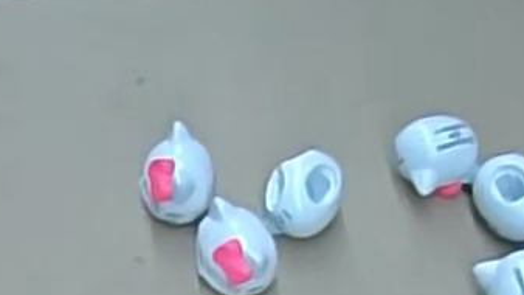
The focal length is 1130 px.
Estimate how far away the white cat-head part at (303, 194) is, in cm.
32.1
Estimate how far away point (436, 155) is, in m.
0.326
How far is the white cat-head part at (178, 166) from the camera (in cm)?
32.5
